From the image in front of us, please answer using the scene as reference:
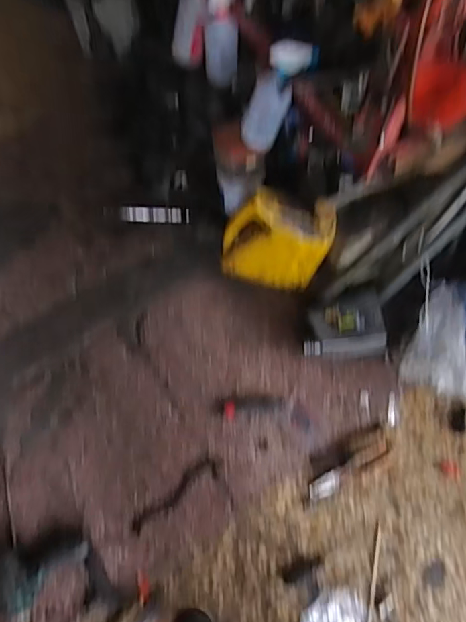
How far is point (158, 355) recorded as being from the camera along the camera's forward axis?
1241 millimetres

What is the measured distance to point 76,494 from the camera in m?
1.140

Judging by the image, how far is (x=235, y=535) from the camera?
3.658ft

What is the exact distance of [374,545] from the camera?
1.110m

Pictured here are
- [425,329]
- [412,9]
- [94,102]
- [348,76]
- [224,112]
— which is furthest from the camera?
[94,102]

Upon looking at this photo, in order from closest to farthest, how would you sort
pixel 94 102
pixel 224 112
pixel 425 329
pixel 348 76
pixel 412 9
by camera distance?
pixel 412 9 → pixel 348 76 → pixel 425 329 → pixel 224 112 → pixel 94 102

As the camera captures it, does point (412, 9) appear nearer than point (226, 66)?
Yes

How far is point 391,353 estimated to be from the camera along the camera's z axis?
4.001 feet

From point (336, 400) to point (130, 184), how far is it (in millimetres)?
794

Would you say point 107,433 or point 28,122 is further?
point 28,122

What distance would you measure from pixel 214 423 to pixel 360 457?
0.344m

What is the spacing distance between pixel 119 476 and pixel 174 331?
357 mm

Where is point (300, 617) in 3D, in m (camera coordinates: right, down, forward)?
(0.144, 0.650, 1.065)

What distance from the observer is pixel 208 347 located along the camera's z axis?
124.0cm

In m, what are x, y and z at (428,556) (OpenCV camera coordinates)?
(0.435, 0.545, 1.108)

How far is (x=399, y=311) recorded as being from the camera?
1.212 metres

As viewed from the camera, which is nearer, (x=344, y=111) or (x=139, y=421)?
(x=344, y=111)

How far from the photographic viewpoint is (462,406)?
118.7 centimetres

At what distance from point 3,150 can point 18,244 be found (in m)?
0.321

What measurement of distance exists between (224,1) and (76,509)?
1.130 metres

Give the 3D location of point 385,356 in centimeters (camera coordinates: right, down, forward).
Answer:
(37.4, 11.1, 122.2)

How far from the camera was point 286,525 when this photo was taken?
112.1 centimetres

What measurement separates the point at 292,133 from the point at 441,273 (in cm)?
50.5
